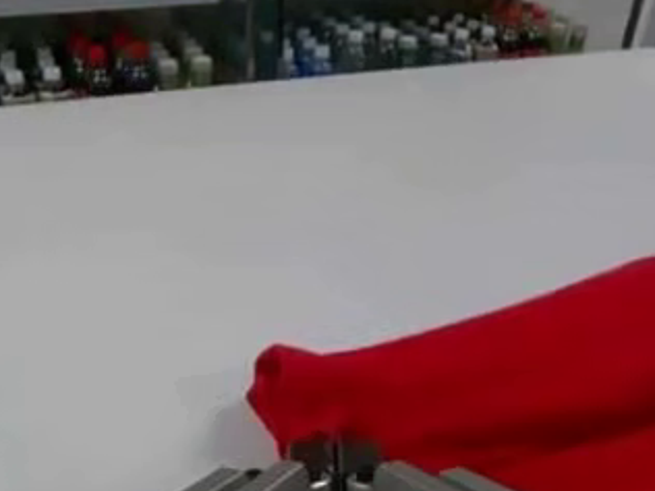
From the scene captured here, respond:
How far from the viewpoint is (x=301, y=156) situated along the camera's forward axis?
18.39 inches

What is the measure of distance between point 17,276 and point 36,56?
1169 millimetres

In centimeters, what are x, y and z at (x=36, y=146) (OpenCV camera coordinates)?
(-19.6, -6.7, 45.4)

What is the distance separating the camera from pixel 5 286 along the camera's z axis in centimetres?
31.9

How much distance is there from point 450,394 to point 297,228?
159 millimetres

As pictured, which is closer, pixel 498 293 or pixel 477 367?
pixel 477 367

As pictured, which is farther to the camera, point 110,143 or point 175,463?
point 110,143

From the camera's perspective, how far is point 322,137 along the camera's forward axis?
496 mm

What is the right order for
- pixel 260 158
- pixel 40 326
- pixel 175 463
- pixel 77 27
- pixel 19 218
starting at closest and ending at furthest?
pixel 175 463
pixel 40 326
pixel 19 218
pixel 260 158
pixel 77 27

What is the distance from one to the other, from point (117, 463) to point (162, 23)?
1.44 m

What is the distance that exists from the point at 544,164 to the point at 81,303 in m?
0.33

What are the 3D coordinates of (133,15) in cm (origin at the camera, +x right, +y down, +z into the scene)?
(-42.2, -49.8, 149.1)

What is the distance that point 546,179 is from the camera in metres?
0.47

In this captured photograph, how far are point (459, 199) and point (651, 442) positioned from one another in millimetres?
208

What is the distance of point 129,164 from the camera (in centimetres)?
44.0

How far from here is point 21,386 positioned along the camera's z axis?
264 mm

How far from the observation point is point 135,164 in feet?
1.45

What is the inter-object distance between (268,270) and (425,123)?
0.24 metres

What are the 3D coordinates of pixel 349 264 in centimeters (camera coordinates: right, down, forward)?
(1.1, 1.0, 36.0)

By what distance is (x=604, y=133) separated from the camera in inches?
21.31

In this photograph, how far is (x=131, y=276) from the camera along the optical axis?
0.34 m

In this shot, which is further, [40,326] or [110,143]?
[110,143]

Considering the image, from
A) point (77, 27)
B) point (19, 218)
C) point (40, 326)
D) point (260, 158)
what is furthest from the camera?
point (77, 27)
